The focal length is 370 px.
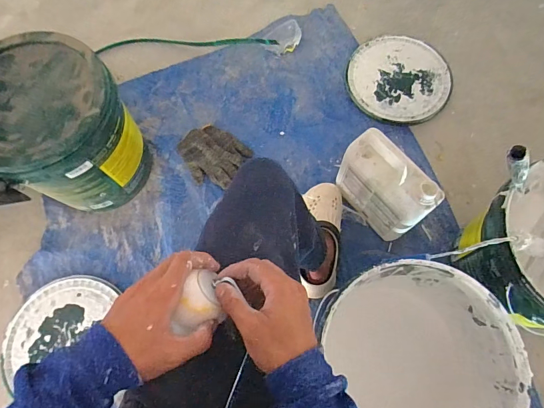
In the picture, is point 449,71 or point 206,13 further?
point 206,13

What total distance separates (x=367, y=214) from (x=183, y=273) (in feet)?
1.991

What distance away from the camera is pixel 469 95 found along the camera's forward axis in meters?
1.000

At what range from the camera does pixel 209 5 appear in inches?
45.45

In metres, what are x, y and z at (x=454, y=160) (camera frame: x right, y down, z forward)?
(0.471, -0.113, 0.943)

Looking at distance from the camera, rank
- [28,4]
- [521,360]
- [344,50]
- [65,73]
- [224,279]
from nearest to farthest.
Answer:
[224,279] < [521,360] < [65,73] < [344,50] < [28,4]

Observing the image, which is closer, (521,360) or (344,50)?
(521,360)

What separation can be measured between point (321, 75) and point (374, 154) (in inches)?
16.95

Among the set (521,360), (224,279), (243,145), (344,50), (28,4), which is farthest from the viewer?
(28,4)

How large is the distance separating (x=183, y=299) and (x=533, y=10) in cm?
132.9

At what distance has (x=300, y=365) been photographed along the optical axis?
29.9 centimetres

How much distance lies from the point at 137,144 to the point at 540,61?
112.1cm

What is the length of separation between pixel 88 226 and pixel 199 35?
638mm

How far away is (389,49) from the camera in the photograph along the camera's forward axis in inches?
41.39

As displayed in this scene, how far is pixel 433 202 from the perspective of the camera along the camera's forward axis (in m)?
0.681

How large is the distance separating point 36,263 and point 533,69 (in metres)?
1.413

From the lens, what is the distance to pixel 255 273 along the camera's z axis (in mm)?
346

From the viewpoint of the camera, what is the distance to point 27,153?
654 millimetres

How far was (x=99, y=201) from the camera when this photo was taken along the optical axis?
88.6 centimetres

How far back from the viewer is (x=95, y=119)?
69.6 centimetres

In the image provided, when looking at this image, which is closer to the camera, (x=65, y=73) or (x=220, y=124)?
(x=65, y=73)

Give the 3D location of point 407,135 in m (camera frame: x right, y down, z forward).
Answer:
(0.367, -0.185, 0.995)

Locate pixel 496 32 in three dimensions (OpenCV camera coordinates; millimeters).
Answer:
(669, -511, 1084)
